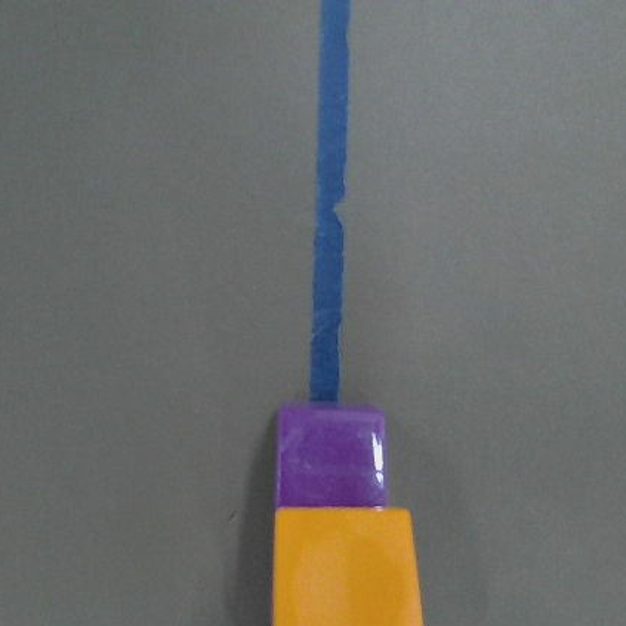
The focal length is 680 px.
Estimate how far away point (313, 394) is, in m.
0.224
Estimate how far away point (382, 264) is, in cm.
22.4
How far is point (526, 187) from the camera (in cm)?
22.4
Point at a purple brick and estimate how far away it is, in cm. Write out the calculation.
Location: (329, 456)
Endpoints: (277, 455), (385, 455)
Apparent size = 385 − 277 = 108 px
True size ≈ 3.1 cm
Distance = focal length × true size ÷ apparent size = 680 × 3.1 ÷ 108 = 19.5 cm
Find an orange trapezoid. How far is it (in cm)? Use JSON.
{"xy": [348, 608], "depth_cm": 15.1}
